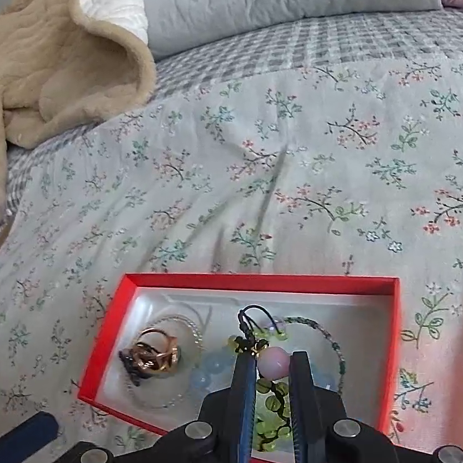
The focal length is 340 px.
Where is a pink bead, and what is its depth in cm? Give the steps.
Pixel: (274, 363)
Endpoints: (273, 346), (273, 380)
Span in pixels = 380 - 346 = 34 px
True span ≈ 1.3 cm
Depth = focal length * true span / span in pixels = 340 * 1.3 / 34 = 13.0 cm
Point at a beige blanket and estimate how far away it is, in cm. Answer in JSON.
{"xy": [23, 52], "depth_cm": 61.3}
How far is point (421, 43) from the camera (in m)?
0.335
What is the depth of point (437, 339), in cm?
18.7
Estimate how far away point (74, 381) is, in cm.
25.1
